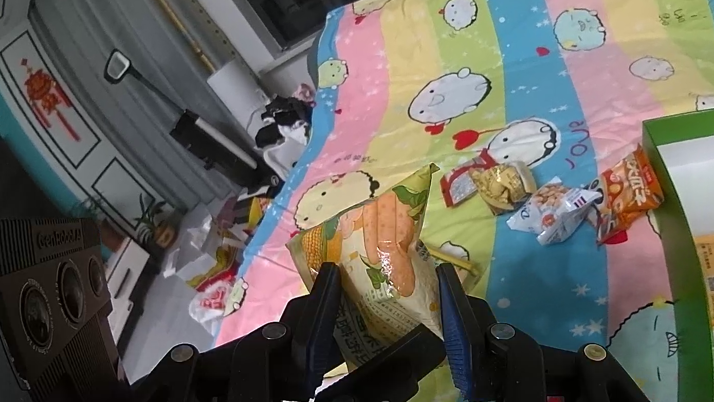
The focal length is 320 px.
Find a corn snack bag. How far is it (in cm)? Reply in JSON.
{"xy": [384, 250], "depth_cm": 10.4}
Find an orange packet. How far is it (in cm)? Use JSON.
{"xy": [631, 193], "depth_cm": 21.6}
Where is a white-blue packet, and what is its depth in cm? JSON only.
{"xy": [554, 216], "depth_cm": 25.3}
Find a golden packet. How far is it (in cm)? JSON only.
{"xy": [502, 183], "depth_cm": 30.4}
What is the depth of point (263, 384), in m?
0.057
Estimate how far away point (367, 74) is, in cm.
67.0
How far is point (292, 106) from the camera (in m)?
0.761
